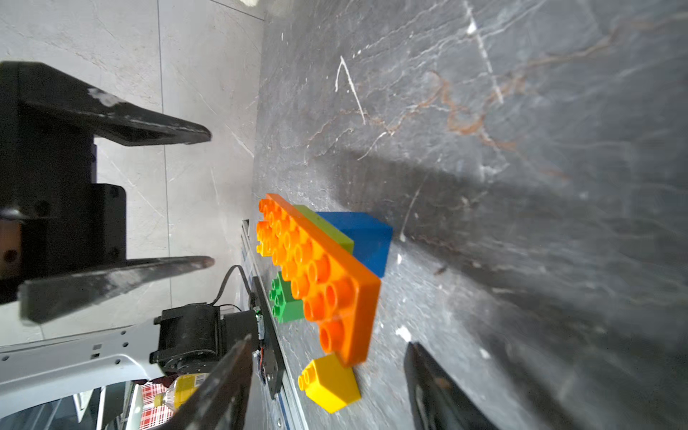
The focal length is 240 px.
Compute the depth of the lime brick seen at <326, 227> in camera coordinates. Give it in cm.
Estimated at 12.9 centimeters.
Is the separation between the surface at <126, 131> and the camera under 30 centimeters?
yes
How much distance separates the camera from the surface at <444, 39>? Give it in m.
The camera is 0.115 meters from the surface at <444, 39>.
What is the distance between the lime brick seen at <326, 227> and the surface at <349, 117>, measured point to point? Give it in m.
About 0.100 meters.
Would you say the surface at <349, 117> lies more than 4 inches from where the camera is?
yes
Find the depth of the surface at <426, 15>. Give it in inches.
About 4.9 inches from the camera.
